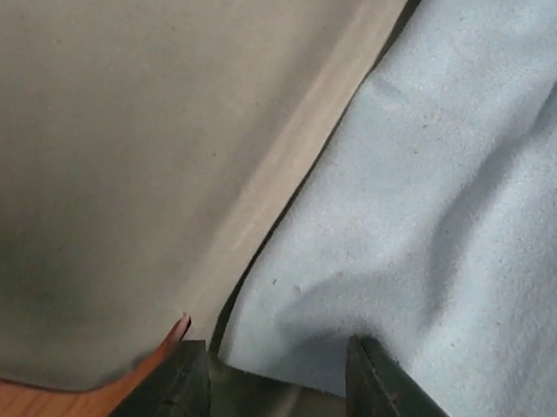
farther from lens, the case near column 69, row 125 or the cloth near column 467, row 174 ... the case
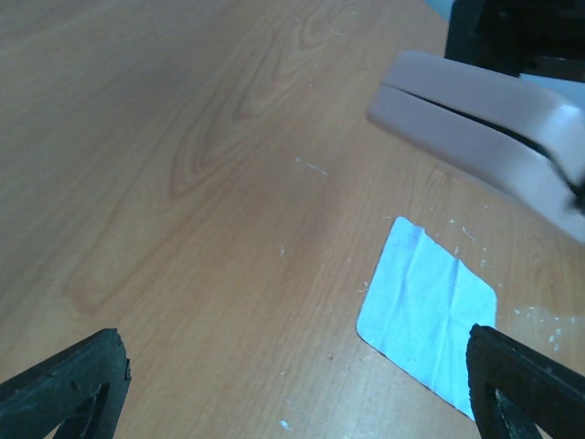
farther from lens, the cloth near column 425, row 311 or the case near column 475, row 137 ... the cloth
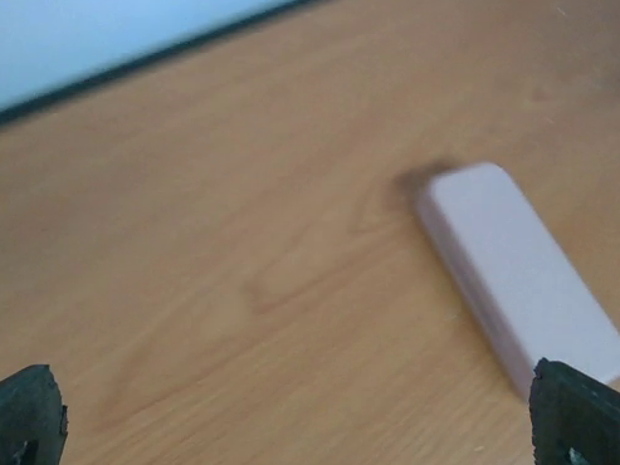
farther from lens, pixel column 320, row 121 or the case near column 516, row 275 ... pixel column 320, row 121
